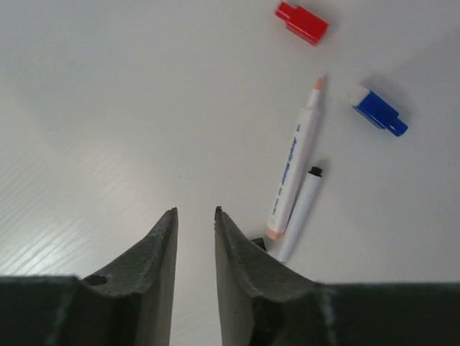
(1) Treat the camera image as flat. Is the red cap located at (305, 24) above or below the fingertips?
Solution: above
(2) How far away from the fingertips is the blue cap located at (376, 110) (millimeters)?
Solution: approx. 136mm
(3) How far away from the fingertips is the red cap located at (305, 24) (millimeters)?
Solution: approx. 141mm
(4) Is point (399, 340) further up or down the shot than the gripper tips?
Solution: down
